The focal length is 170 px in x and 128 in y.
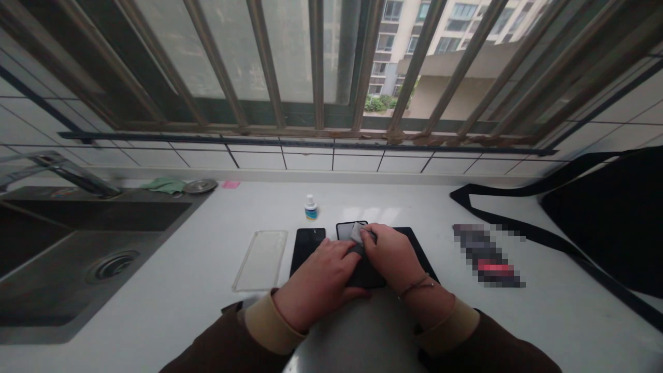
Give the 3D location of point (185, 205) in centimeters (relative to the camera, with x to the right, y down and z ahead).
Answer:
(-41.7, 6.6, 45.8)

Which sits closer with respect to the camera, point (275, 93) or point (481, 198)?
point (275, 93)

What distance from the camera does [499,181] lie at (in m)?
0.581

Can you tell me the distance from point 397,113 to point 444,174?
32.2 cm

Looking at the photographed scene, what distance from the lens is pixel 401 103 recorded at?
1.298ft

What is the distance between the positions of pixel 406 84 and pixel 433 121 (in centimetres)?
14.3

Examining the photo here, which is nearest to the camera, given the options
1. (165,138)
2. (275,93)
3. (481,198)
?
(275,93)

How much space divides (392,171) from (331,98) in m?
0.357

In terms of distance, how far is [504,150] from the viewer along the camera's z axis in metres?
0.494

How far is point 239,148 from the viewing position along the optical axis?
0.473 m

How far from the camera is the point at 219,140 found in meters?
0.449

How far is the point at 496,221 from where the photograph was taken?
472 millimetres

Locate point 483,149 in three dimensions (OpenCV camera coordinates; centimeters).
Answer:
(43.3, -14.7, 49.1)

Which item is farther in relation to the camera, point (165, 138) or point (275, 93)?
point (165, 138)

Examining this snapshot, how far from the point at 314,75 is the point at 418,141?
332 mm

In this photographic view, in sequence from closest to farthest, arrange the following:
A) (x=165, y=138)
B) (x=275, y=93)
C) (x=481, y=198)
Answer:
(x=275, y=93) < (x=165, y=138) < (x=481, y=198)

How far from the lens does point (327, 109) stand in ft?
1.778

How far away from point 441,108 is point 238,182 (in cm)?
65.1

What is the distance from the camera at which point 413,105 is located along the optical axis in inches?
93.87

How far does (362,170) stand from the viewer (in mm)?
551

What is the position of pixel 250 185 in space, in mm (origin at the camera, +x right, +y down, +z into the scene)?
(-285, -9, 548)

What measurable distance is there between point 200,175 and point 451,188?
0.820 meters
